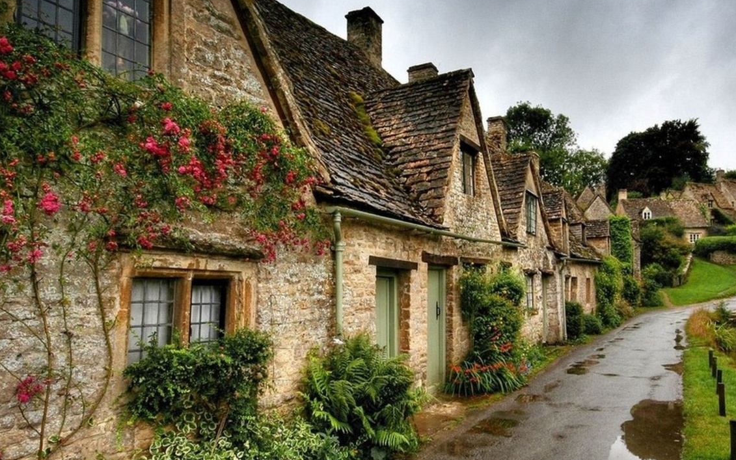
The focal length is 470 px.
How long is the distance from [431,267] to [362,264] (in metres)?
2.99

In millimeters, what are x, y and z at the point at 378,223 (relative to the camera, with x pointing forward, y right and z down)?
(8512, 236, -109)

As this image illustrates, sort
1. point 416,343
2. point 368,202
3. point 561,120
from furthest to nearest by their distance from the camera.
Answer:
1. point 561,120
2. point 416,343
3. point 368,202

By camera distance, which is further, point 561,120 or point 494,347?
point 561,120

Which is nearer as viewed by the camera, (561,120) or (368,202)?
(368,202)

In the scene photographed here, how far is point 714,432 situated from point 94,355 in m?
9.05

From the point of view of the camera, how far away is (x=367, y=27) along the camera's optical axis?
15955 mm

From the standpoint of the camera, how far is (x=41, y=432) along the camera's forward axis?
4.43 m

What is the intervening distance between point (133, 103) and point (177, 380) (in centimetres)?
291

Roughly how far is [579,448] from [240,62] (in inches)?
298

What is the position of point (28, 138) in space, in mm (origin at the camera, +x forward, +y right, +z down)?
(4492, -2904, -785)

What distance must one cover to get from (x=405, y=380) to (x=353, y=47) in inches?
454

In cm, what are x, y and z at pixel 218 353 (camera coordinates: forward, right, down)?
(545, -163, 140)

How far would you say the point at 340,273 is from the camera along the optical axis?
291 inches

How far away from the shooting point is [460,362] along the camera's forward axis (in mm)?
11204

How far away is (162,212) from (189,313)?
1216mm

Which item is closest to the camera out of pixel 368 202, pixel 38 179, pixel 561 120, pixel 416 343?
pixel 38 179

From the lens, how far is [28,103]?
455 cm

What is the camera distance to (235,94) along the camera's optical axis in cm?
652

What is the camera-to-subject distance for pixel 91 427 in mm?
4774

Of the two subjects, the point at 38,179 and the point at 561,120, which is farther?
the point at 561,120

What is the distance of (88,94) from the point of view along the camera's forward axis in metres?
4.99

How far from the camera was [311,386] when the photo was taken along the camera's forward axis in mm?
6754
